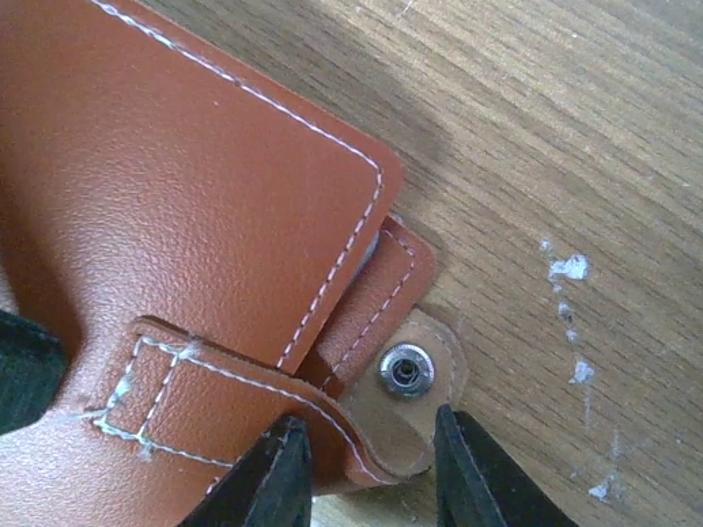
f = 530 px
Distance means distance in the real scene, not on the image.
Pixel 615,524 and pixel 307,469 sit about two inches from each other.
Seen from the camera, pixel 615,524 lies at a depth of four inches.
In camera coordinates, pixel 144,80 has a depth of three inches.
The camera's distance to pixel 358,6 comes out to four inches.
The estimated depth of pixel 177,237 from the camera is three inches.
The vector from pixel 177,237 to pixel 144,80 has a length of one inch.
